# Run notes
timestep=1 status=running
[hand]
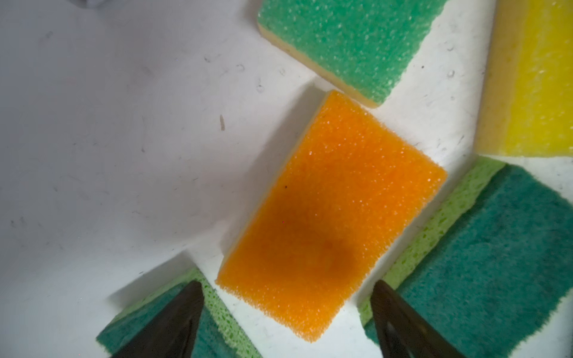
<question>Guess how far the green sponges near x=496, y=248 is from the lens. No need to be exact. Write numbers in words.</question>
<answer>four inches</answer>
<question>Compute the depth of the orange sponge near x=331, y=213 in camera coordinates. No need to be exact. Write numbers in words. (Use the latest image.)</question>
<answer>four inches</answer>
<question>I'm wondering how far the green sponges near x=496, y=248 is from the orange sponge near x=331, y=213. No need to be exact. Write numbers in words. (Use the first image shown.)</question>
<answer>three inches</answer>
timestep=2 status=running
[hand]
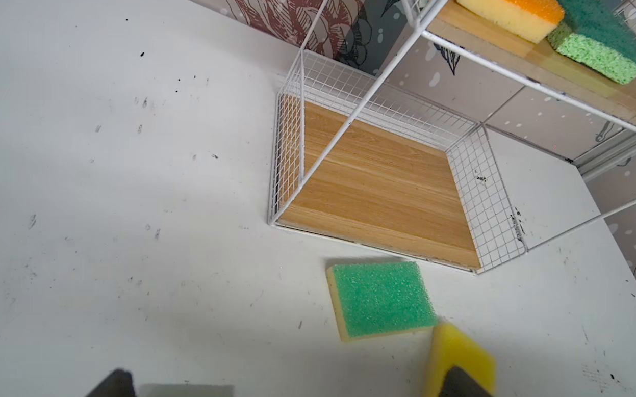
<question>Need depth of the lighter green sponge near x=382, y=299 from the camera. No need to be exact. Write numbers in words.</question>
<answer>fifteen inches</answer>
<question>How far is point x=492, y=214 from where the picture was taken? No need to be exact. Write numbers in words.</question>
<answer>twenty-three inches</answer>
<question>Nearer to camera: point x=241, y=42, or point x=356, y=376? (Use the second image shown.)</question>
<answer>point x=356, y=376</answer>
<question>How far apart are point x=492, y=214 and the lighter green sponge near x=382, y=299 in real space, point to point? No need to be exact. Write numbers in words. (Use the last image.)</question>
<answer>twelve inches</answer>
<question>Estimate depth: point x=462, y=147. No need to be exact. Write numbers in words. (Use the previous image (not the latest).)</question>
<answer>four inches</answer>
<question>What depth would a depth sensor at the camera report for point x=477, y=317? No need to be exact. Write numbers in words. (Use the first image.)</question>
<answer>four inches</answer>
